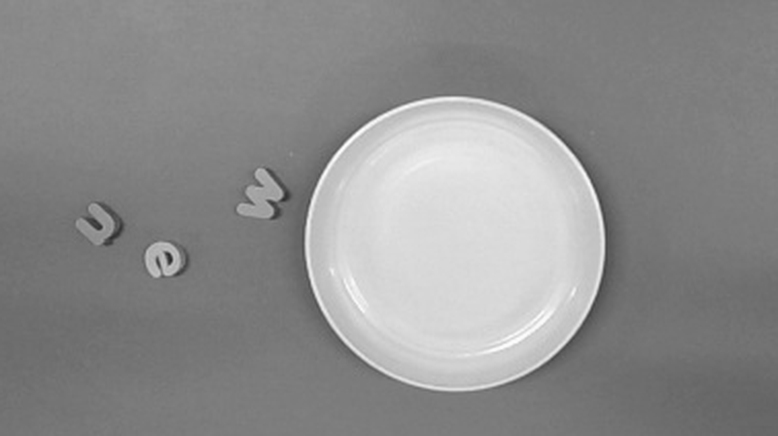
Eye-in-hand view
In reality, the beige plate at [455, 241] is twenty centimetres wide.
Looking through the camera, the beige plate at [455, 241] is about fifty-five centimetres away.
